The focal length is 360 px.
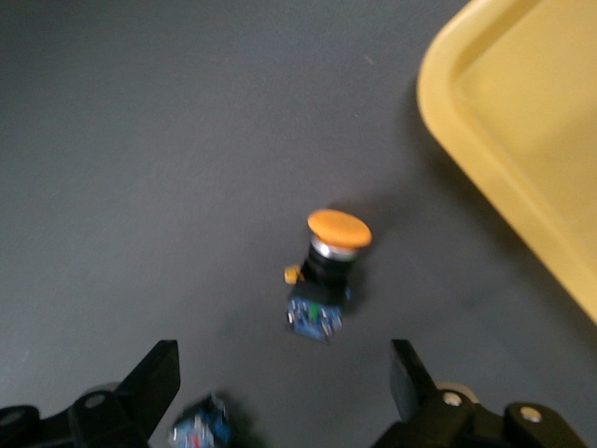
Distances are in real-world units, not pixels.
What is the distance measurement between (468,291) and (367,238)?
8.1cm

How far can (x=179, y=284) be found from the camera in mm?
273

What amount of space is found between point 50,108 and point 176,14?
0.373 feet

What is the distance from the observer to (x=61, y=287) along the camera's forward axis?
0.959 feet

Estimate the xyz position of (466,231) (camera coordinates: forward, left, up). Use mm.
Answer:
(227, -105, -4)

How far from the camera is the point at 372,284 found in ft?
0.813

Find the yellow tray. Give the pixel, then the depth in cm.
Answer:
(522, 122), 20.2 cm

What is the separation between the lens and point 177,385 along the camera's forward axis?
152mm

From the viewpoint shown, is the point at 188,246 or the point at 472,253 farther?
the point at 188,246

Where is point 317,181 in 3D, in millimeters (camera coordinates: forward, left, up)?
(234, -11, 28)

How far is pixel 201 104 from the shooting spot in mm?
231

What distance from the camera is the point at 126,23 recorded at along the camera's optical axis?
0.736 feet

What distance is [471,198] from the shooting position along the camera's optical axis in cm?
22.0

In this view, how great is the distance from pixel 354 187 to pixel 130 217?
0.164 meters

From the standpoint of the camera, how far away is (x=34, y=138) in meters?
0.258

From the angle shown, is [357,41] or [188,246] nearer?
[357,41]

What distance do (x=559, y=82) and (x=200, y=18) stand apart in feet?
0.681

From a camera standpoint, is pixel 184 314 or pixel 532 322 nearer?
pixel 532 322
